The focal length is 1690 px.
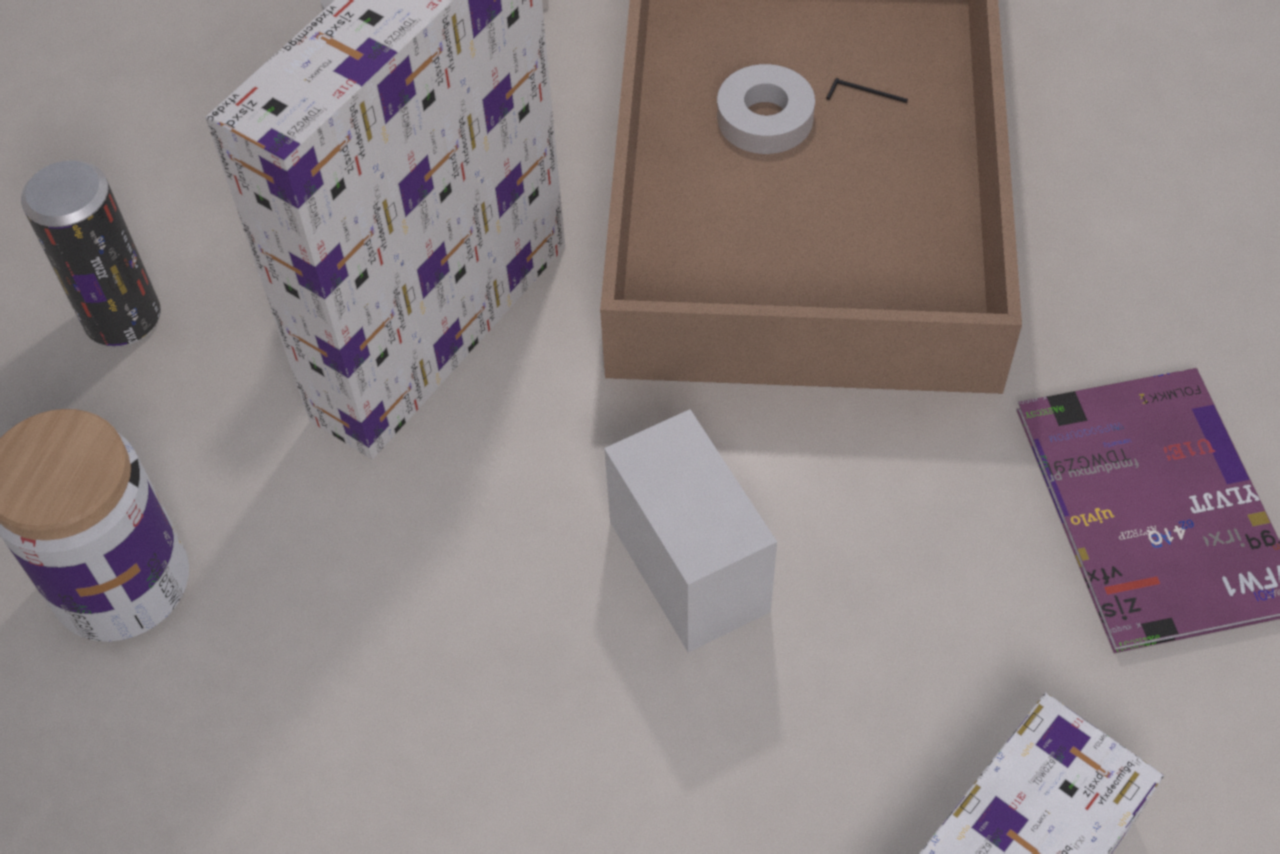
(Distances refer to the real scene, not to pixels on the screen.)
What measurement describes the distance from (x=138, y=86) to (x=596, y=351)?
0.43 metres

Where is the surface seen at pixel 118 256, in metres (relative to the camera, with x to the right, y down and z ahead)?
(-0.331, -0.108, 1.071)

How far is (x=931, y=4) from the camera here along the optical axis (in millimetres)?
1292

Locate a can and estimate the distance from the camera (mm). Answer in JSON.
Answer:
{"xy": [91, 252], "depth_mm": 1052}

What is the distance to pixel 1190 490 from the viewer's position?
1.04 m

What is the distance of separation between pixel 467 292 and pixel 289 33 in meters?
0.34

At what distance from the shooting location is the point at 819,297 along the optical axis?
1141 millimetres

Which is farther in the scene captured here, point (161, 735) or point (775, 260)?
point (775, 260)

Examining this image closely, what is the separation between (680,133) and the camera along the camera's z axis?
1.23 m

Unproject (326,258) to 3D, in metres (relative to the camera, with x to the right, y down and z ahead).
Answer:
(-0.171, -0.092, 0.921)

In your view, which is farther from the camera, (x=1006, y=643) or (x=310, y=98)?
(x=1006, y=643)

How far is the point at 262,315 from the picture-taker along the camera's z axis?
1148mm

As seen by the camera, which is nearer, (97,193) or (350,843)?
(350,843)

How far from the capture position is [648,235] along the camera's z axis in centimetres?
117.4

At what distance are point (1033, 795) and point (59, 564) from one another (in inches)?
21.21

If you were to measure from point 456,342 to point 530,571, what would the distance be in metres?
0.17

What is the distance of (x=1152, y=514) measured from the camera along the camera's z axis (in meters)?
1.04

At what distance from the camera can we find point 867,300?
3.736 feet
